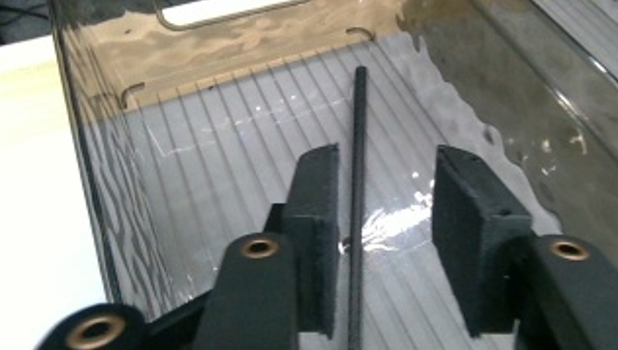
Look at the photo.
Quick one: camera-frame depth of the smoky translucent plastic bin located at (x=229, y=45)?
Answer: 233 millimetres.
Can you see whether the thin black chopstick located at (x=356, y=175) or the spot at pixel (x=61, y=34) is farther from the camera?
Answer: The thin black chopstick located at (x=356, y=175).
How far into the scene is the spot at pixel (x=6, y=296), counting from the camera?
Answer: 183 millimetres.
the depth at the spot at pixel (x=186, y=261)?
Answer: 189 millimetres.
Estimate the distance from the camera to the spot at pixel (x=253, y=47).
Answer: 239 millimetres.
